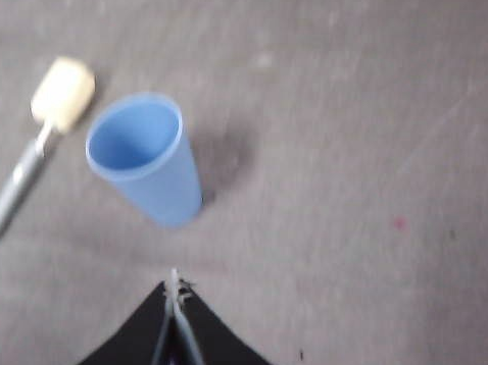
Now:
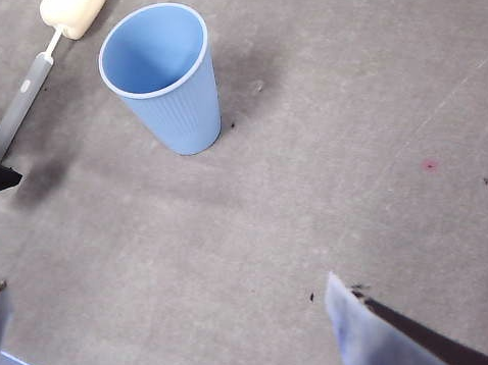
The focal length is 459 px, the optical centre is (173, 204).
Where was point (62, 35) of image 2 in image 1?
[52, 129]
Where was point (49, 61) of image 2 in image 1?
[39, 152]
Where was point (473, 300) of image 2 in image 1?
[456, 348]
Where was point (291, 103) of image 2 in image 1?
[266, 175]
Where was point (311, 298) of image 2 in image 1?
[301, 355]
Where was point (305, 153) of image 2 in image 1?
[283, 219]
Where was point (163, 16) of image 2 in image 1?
[144, 104]
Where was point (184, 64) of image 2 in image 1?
[165, 145]
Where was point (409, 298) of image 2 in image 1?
[396, 351]
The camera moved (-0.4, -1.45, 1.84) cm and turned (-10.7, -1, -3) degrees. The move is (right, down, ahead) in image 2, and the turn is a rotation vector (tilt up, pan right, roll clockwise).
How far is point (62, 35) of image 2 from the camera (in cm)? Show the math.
In image 1: (52, 129)
Lens distortion: small
With the camera's turn undone = (52, 129) rotated by (10.7, 1, 3) degrees = (61, 31)
Disparity in y = 31 − 35 = -4 px, too small to triangulate
Estimated depth ≈ 51.2 cm
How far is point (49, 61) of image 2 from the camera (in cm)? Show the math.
In image 1: (39, 152)
Lens distortion: small
With the camera's turn undone = (39, 152) rotated by (10.7, 1, 3) degrees = (48, 56)
Disparity in y = 56 − 61 = -5 px, too small to triangulate
Estimated depth ≈ 49.8 cm
